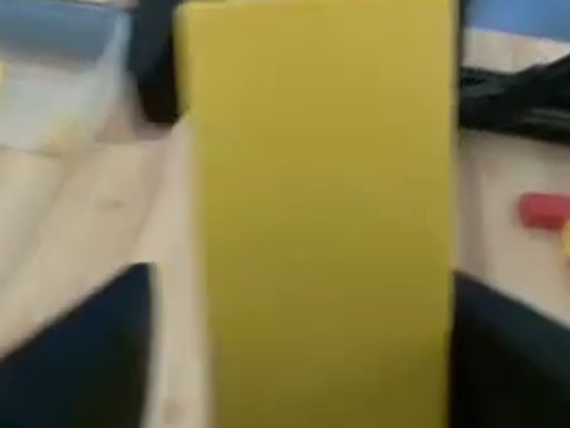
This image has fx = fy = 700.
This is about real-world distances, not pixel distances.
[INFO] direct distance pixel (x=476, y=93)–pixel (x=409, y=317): 558 millimeters.
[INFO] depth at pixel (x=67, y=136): 517 millimeters.
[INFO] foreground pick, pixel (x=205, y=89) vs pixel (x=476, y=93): Pixel (x=205, y=89).
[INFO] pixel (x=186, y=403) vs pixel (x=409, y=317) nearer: Pixel (x=409, y=317).
